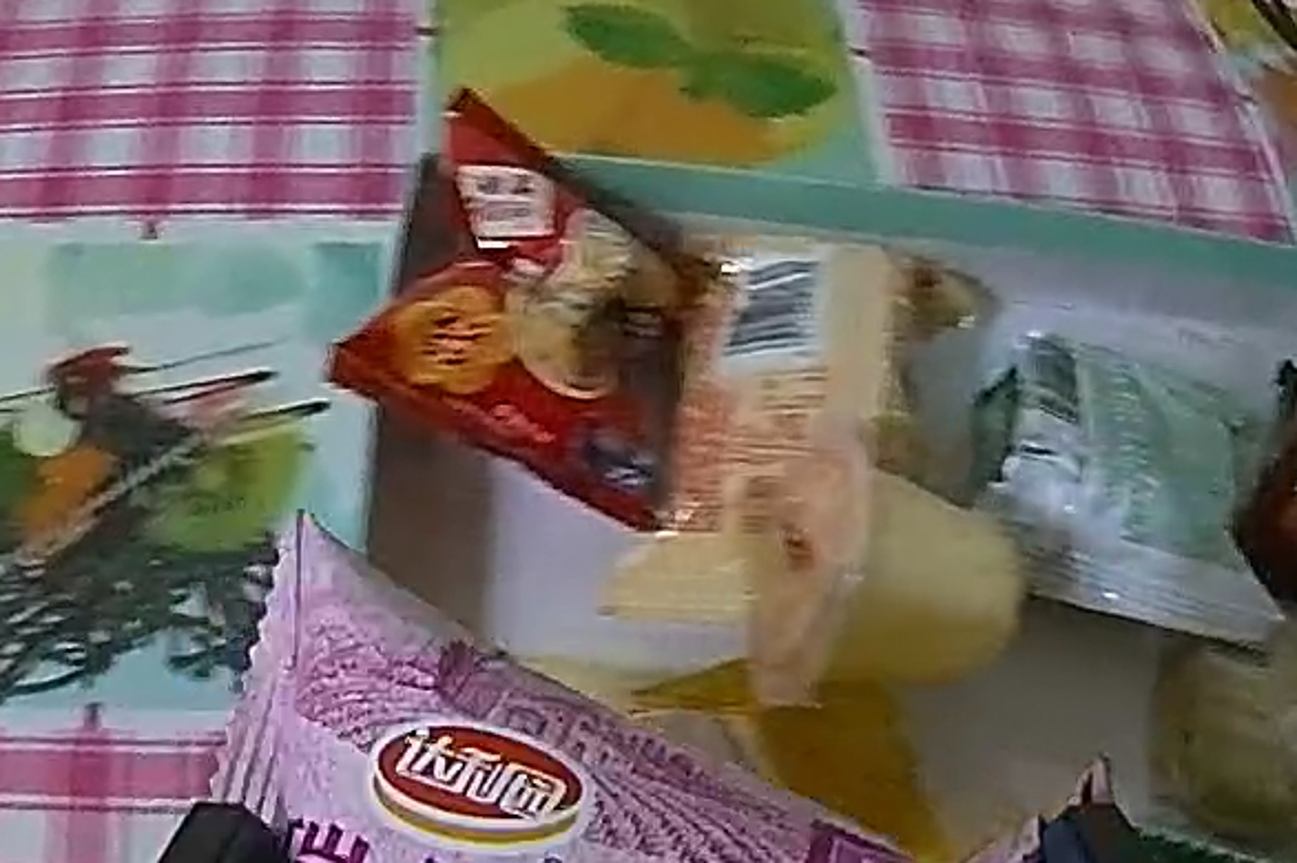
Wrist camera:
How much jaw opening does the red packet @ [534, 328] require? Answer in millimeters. approximately 62 millimeters
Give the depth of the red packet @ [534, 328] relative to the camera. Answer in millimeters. approximately 244 millimeters
